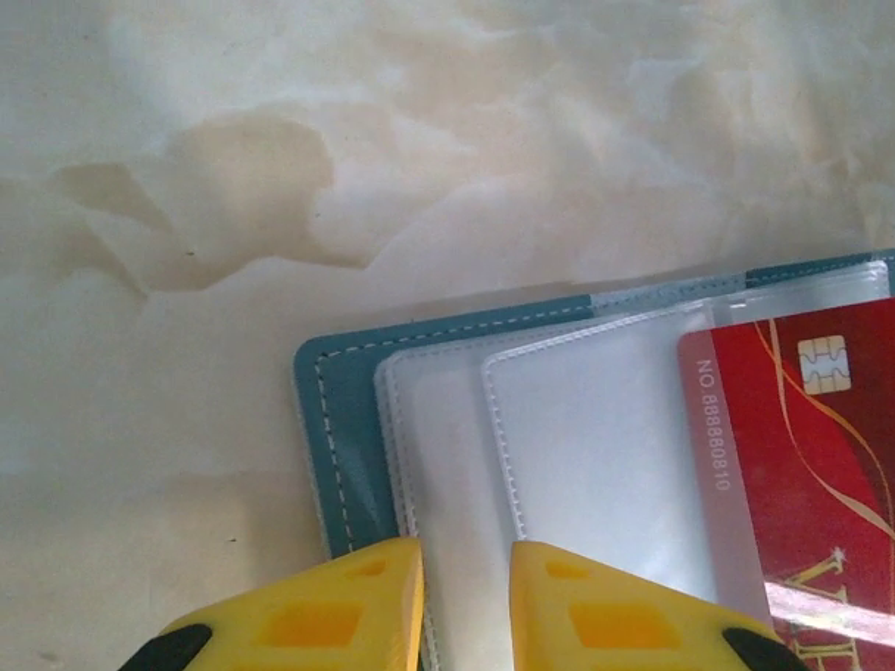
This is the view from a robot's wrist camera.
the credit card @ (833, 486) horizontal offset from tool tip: right: 7 centimeters
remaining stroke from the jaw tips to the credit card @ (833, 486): 2 centimeters
